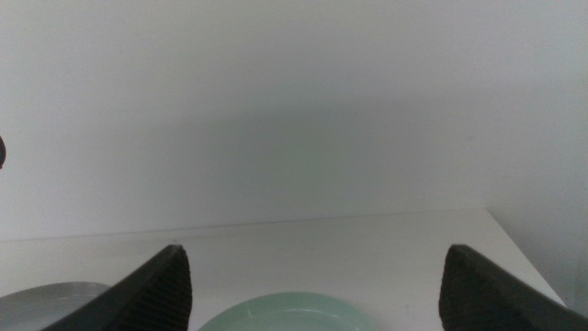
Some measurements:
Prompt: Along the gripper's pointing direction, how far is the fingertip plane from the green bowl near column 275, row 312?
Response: 0.260 m or so.

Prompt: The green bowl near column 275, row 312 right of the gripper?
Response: no

